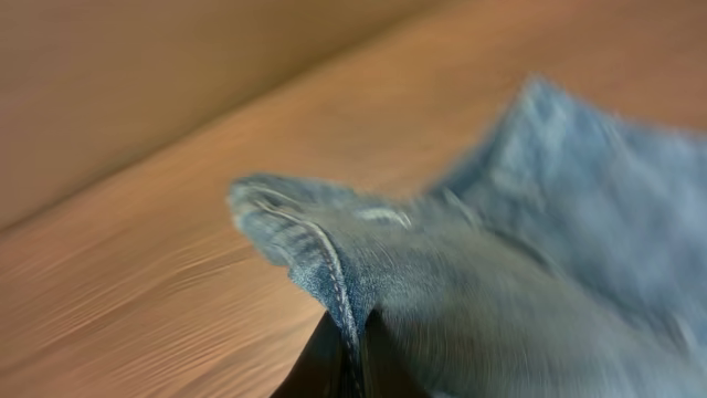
- What's the straight distance from the spot at pixel (96,45) over to the spot at pixel (574,307)? Measure in millimeters. Just the number.
= 483
- Okay, the spot at pixel (574,307) versus the spot at pixel (191,236): which one's closer to the camera?
= spot at pixel (574,307)
- Next, the distance between the spot at pixel (622,39) and the spot at pixel (191,236). Measure in millimeters. Just the number.
= 509
- Determine whether the spot at pixel (622,39) is positioned at a distance of less than 800 mm from the camera. True or false?
= true
- Camera distance of the spot at pixel (419,165)? Measure in millimeters. Just the number.
= 375
